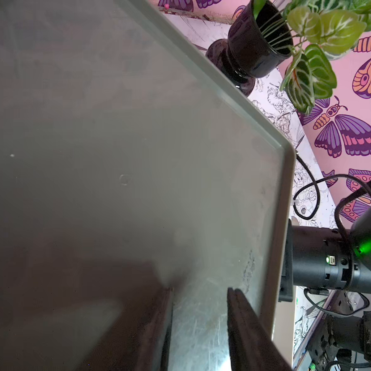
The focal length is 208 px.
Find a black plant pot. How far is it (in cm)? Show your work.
Pixel: (254, 48)
Opposite edges: (233, 23), (276, 67)
Span in the image = √((276 − 233)² + (67 − 23)²) = 62 px
Physical span ≈ 8.7 cm
Depth = focal length × physical span / span in the image = 208 × 8.7 / 62 = 29.2 cm
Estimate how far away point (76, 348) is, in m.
0.08
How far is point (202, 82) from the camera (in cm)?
15.2
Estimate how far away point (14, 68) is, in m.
0.09
